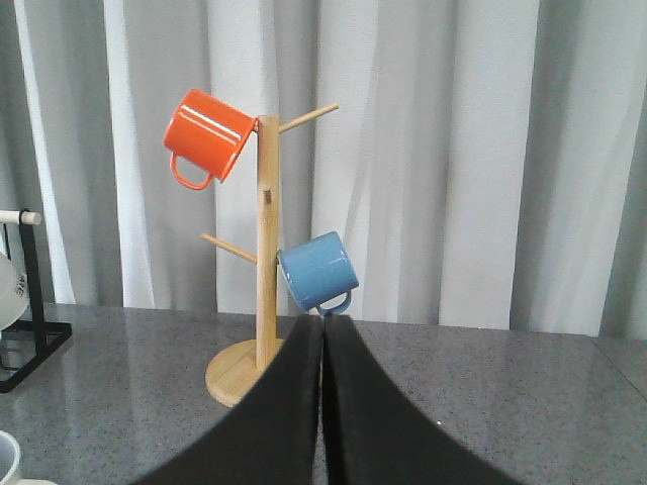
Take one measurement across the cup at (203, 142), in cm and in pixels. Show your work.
Actual size ≈ 6.6 cm
Opposite edges: (168, 125), (235, 159)
Apparent size = √((235 − 168)² + (159 − 125)²) = 75 px
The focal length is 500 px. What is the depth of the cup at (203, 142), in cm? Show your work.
Distance from the camera = focal length × actual size ÷ apparent size = 500 × 6.6 ÷ 75 = 44.0 cm
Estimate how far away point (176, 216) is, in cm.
70.3
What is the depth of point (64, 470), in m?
0.424
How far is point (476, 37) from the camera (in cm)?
58.4
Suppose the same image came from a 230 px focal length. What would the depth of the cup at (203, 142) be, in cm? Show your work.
Distance from the camera = focal length × actual size ÷ apparent size = 230 × 6.6 ÷ 75 = 20.2 cm
